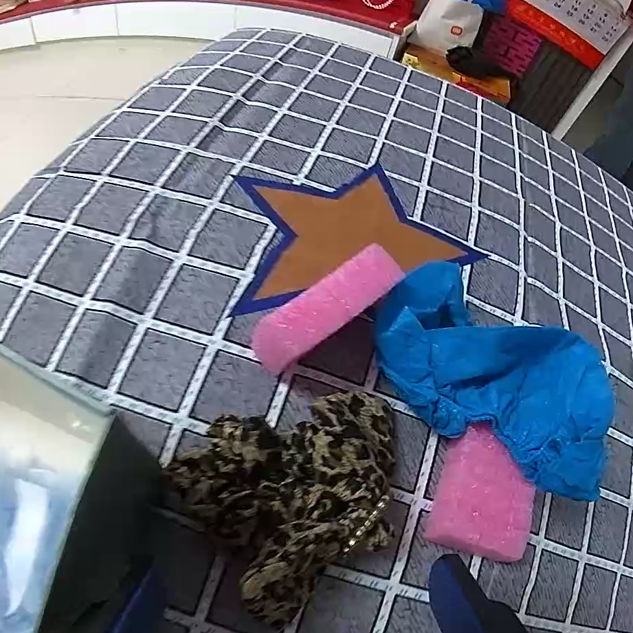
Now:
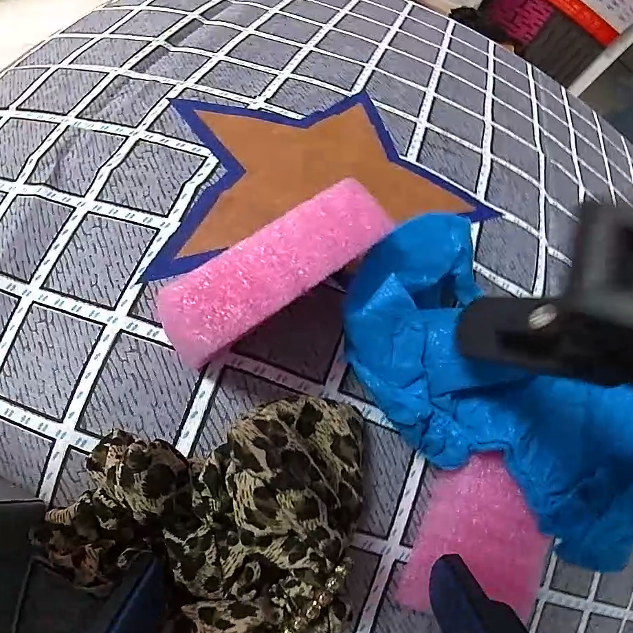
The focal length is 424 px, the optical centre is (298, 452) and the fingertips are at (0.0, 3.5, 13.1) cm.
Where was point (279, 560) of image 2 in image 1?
[343, 494]
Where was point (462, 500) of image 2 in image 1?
[464, 457]
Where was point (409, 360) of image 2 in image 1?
[421, 363]
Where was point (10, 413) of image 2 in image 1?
[134, 406]
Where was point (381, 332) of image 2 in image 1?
[400, 345]
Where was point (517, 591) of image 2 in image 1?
[512, 527]
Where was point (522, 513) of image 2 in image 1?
[510, 467]
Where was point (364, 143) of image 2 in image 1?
[381, 209]
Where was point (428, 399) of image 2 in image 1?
[435, 389]
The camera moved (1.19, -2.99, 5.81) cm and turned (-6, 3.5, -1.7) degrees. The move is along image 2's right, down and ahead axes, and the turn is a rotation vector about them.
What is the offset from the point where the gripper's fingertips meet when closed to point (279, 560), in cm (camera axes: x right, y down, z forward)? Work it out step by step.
In image 1: (343, 494)
Lens distortion: small
Corrected for the turn = (343, 494) rotated by (6, -3.5, 1.7) degrees = (316, 450)
Shift in y = 450 - 560 = -110 px
Pixels from centre = 450 - 452 = -2 px
Depth = (focal length · move down - pixels from centre · move ahead) / shift = (424 · (-2.99) - (-2) · 5.81) / (-110) = (-1267.76 - (-11.62)) / (-110) = -1256.14 / (-110) = 11.4 cm
Right of the camera = (x - centre x) · depth / focal length = (279 - 298) · 11.4 / 424 = -0.5 cm
Down from the camera = (y - centre y) · depth / focal length = (560 - 452) · 11.4 / 424 = 2.9 cm
From the fingertips = (right, down, depth) - fingertips = (-0.5, 2.9, 11.4) - (0.0, 3.5, 13.1) = (-0.5, -0.6, -1.7) cm
Is that point where the fingertips would close? yes
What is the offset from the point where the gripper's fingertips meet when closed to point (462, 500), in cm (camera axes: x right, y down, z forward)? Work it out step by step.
In image 1: (464, 457)
Lens distortion: small
Corrected for the turn = (464, 457) rotated by (6, -3.5, 1.7) degrees = (436, 417)
Shift in y = 417 - 500 = -83 px
Pixels from centre = 417 - 452 = -35 px
Depth = (focal length · move down - pixels from centre · move ahead) / shift = (424 · (-2.99) - (-35) · 5.81) / (-83) = (-1267.76 - (-203.35)) / (-83) = -1064.41 / (-83) = 12.8 cm
Right of the camera ≈ 5.3 cm
Down from the camera ≈ 1.5 cm
From the fingertips = (right, down, depth) - fingertips = (5.3, 1.5, 12.8) - (0.0, 3.5, 13.1) = (5.3, -2.0, -0.3) cm
Is that point where the fingertips would close? no
